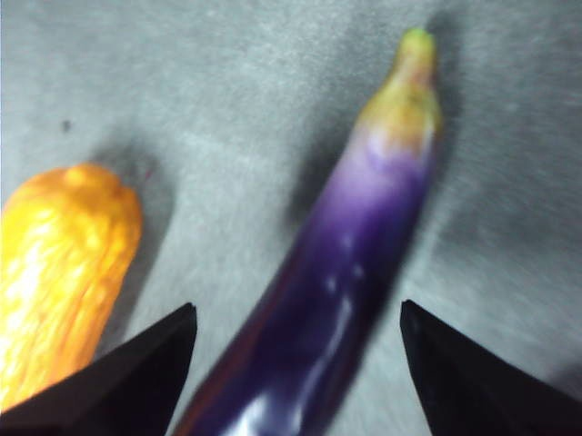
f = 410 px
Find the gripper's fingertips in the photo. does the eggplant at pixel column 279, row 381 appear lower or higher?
lower
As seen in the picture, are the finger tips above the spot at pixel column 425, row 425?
yes
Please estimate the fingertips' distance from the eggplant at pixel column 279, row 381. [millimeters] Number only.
21
